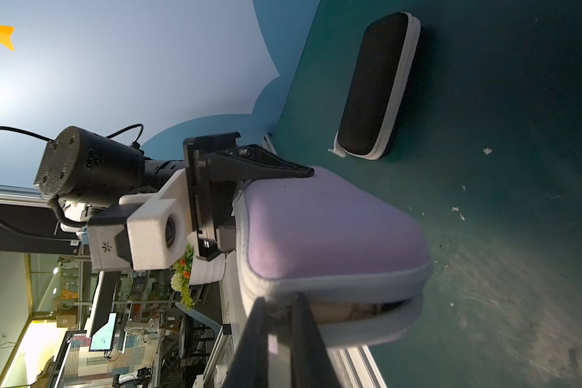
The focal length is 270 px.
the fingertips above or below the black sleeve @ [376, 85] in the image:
below
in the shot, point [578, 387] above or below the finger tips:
below
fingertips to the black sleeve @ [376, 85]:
31 cm
